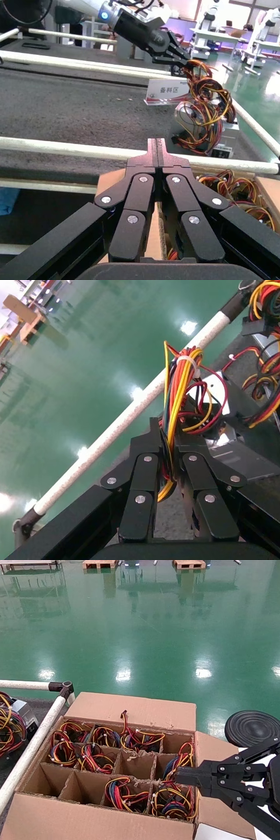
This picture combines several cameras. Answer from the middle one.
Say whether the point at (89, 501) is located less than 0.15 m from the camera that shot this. yes
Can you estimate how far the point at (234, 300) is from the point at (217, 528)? about 446 mm
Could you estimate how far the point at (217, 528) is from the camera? about 79 mm
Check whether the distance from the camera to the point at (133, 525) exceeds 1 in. yes
